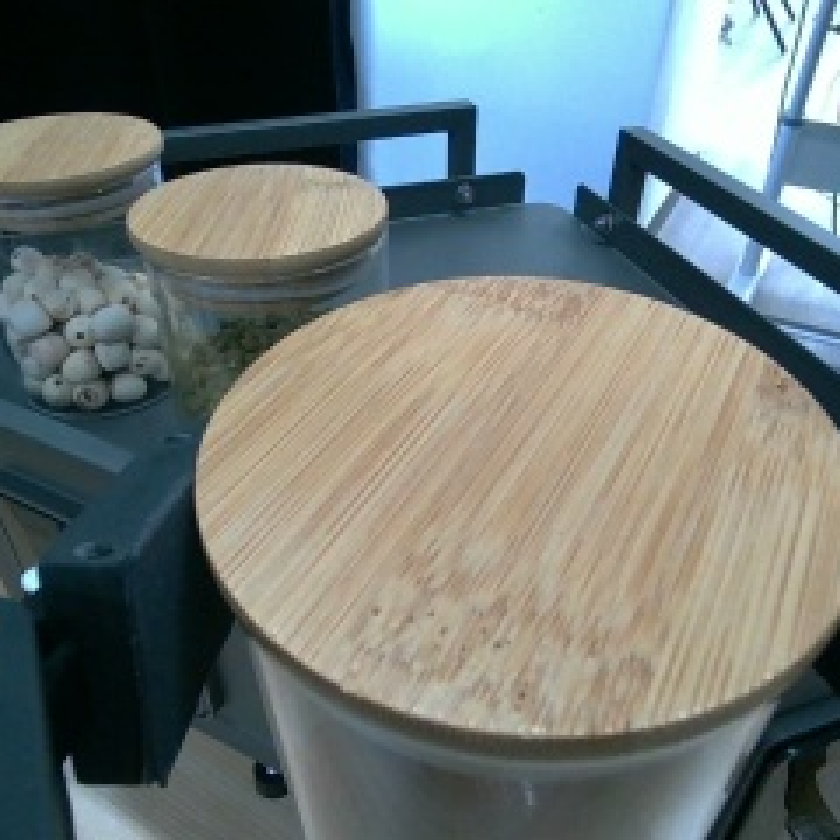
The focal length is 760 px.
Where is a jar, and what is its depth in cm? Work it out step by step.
Location: (260, 236)
Opposite edges: (162, 306), (384, 243)
Apparent size = √((384 − 162)² + (306 − 243)²) = 231 px
Actual size ≈ 5.8 cm
Distance = focal length × actual size / apparent size = 760 × 5.8 / 231 = 19.1 cm
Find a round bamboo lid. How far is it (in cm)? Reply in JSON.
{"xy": [533, 512], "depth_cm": 6.1}
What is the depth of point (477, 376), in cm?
7.3
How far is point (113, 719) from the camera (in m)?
0.068
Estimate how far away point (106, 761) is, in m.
0.070
